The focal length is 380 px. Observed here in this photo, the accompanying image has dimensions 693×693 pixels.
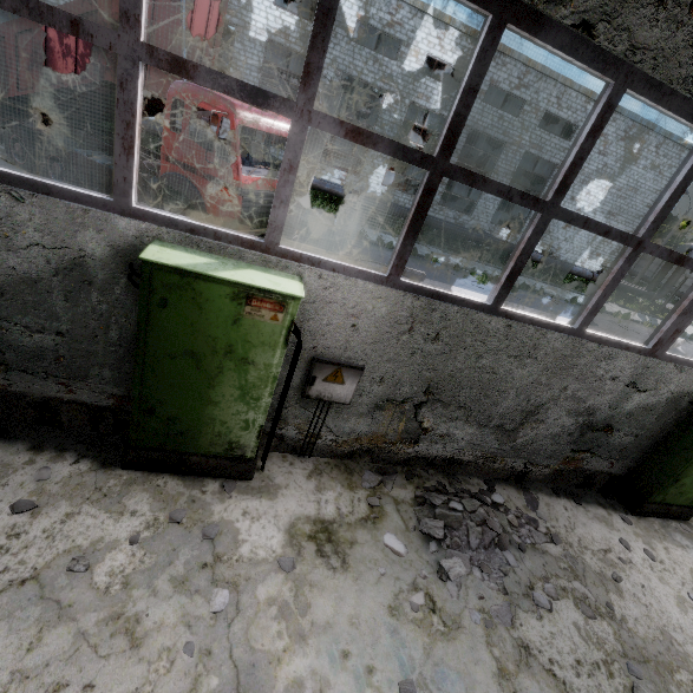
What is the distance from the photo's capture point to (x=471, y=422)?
5.31 m

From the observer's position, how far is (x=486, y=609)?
4135 mm

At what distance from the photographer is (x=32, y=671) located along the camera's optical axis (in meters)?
2.66

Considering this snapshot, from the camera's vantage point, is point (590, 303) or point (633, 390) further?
point (633, 390)

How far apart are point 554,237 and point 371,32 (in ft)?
71.7

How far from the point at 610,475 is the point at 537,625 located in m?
3.54

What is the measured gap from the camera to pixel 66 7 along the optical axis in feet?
26.4

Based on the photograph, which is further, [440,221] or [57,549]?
[440,221]

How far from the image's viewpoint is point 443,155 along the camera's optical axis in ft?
11.3

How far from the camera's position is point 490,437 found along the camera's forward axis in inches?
218

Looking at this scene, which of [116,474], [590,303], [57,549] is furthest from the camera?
[590,303]

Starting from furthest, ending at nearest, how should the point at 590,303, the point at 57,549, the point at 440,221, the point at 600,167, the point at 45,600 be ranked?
the point at 600,167 → the point at 440,221 → the point at 590,303 → the point at 57,549 → the point at 45,600

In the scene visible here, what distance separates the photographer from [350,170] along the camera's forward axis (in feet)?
91.4

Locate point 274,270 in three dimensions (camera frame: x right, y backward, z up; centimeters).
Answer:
(-70, -368, 74)

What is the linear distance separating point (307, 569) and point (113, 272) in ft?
11.4

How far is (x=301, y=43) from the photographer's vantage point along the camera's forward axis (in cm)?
2130

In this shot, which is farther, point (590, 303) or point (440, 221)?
point (440, 221)

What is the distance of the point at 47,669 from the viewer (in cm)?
269

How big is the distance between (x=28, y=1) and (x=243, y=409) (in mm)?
3472

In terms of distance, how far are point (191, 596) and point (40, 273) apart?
3195 millimetres

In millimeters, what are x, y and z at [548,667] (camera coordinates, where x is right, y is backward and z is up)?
(2043, -3824, -3249)

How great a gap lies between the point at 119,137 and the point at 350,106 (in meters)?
41.7

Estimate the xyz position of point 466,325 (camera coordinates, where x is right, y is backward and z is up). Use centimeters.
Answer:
(141, -442, 25)
